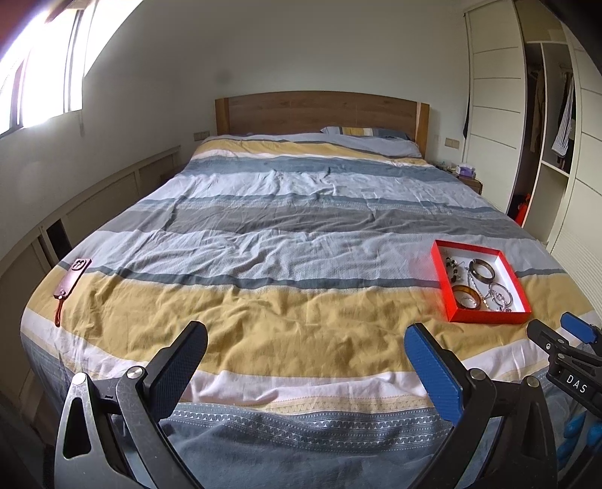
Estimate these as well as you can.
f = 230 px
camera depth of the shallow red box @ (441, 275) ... 40.1 centimeters
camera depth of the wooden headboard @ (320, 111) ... 162.0 centimeters
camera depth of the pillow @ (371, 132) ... 162.3 centimeters
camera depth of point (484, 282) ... 39.9 centimeters
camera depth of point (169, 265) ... 43.5 centimeters
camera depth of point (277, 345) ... 28.6 centimeters
